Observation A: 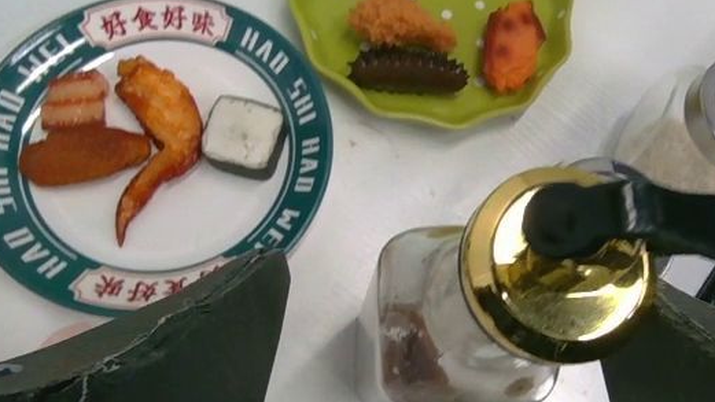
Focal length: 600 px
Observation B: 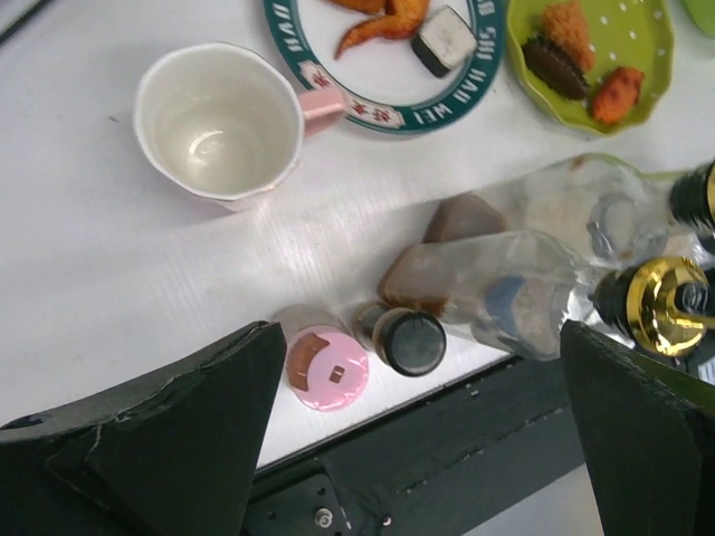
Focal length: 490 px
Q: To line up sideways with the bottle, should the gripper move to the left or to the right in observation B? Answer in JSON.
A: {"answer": "right"}
